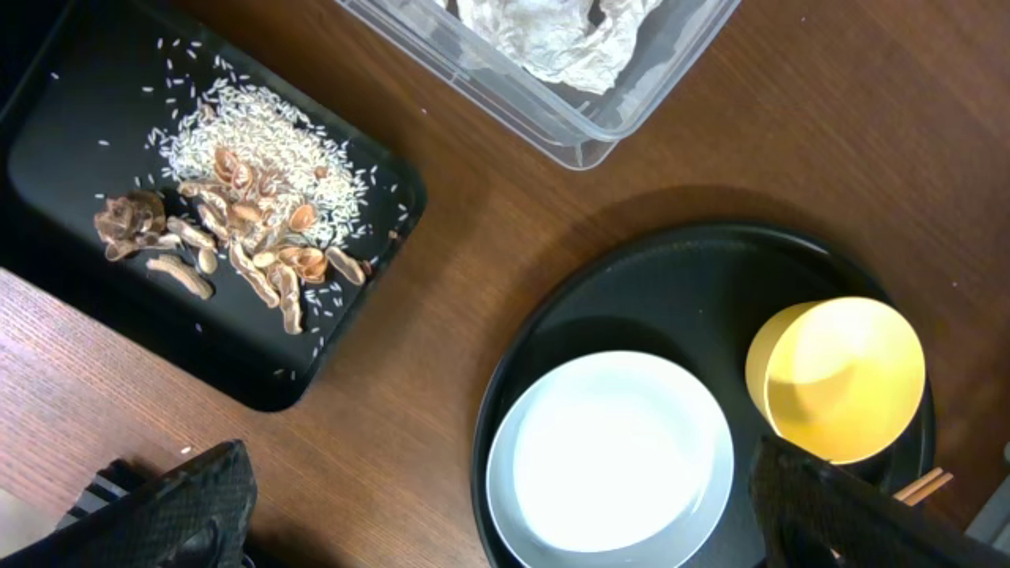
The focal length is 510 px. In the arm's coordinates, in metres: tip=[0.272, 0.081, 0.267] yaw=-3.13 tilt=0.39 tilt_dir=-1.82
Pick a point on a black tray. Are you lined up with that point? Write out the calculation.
Black tray: at (79, 109)
Spot straight below the gripper: (465, 299)
Gap right in the image ≈ -0.251 m
Gap up in the image ≈ 0.124 m
Image right, in the arm's axes = (cos(yaw), sin(yaw)) = (cos(-3.13), sin(-3.13)) = (-1.000, -0.012)
Image up, in the arm's axes = (-sin(yaw), cos(yaw)) = (0.012, -1.000)
Move = gap right · image right + gap up · image up = -0.251 · (-1.000, -0.012) + 0.124 · (0.012, -1.000) = (0.252, -0.121) m
Goal = tip + move = (0.272, 0.081) + (0.252, -0.121) = (0.524, -0.040) m
Distance to move = √(0.252² + (-0.121)²) = 0.280 m
Lined up (within 0.02 m)? 0.280 ≥ 0.02, so no
